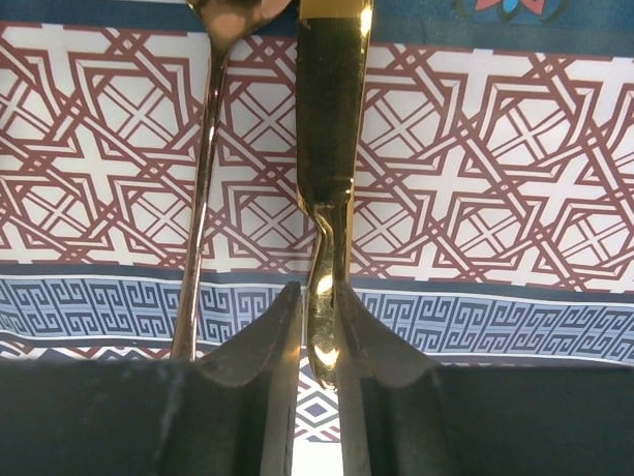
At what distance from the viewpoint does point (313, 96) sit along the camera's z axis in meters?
0.110

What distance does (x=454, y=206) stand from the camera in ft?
0.447

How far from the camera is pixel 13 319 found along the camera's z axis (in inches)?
6.89

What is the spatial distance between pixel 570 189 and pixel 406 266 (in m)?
0.060

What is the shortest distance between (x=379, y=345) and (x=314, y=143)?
0.198ft

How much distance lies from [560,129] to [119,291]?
0.168 metres

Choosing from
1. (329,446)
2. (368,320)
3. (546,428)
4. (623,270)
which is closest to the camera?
(546,428)

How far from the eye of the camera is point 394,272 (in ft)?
0.507

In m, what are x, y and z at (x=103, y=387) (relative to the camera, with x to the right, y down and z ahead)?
(-0.017, 0.012, 0.033)

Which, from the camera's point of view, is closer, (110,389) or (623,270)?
(110,389)

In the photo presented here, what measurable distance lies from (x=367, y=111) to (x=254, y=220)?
5.4cm

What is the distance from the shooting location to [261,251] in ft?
0.492

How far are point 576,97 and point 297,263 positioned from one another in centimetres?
10.3

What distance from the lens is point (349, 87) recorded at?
0.108m

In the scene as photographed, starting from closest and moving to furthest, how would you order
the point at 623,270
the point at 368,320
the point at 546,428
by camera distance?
1. the point at 546,428
2. the point at 368,320
3. the point at 623,270

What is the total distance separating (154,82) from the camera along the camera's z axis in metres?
0.113

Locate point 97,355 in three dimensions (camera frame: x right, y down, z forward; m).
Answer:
(-0.104, 0.055, 0.190)

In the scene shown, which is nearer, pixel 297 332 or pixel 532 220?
pixel 297 332

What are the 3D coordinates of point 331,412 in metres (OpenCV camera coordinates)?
(0.008, 0.093, 0.215)

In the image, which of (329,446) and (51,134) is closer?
(51,134)

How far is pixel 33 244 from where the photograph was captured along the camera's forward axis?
0.492 ft

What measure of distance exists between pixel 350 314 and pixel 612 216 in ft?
0.335

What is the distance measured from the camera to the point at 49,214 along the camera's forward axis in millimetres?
142
